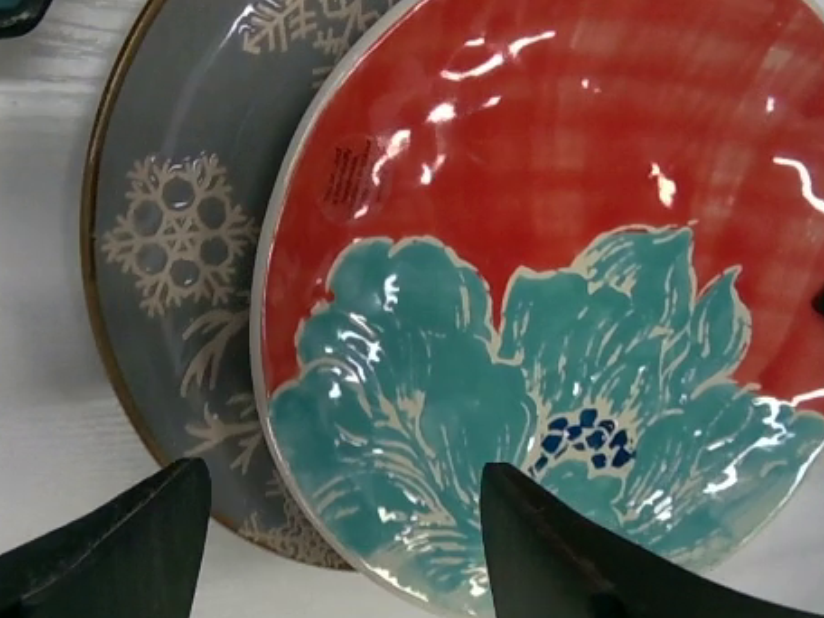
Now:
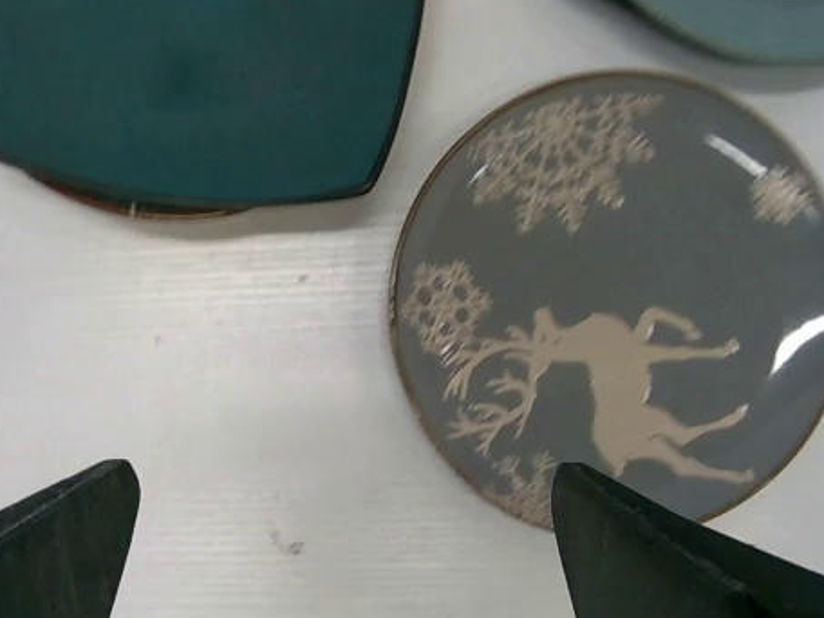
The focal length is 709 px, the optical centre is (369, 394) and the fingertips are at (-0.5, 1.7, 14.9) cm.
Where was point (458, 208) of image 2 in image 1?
[216, 56]
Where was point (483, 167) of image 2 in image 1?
out of view
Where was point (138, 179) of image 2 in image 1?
out of view
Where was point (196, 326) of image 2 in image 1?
out of view
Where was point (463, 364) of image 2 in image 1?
[214, 332]
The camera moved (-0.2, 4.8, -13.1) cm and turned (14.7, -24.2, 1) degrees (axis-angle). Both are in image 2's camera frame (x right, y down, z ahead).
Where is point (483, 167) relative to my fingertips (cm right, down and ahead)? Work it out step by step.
Same point in image 1: out of view, so can't triangulate
Estimated depth ≈ 31.6 cm
Right of the camera = (x - centre x) · depth / focal length = (483 - 369) · 31.6 / 709 = 5.1 cm
Down from the camera = (y - centre y) · depth / focal length = (167 - 394) · 31.6 / 709 = -10.1 cm
Offset = (right, down, depth) - fingertips = (5.1, -10.1, 31.6) - (-0.5, 1.7, 14.9) = (5.6, -11.8, 16.7) cm
Between the fingers? no
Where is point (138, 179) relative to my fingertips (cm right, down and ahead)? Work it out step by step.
Same point in image 1: out of view, so can't triangulate
Estimated depth ≈ 28.5 cm
Right of the camera = (x - centre x) · depth / focal length = (138 - 369) · 28.5 / 709 = -9.3 cm
Down from the camera = (y - centre y) · depth / focal length = (179 - 394) · 28.5 / 709 = -8.6 cm
Offset = (right, down, depth) - fingertips = (-9.3, -8.6, 28.5) - (-0.5, 1.7, 14.9) = (-8.8, -10.3, 13.6) cm
Between the fingers? no
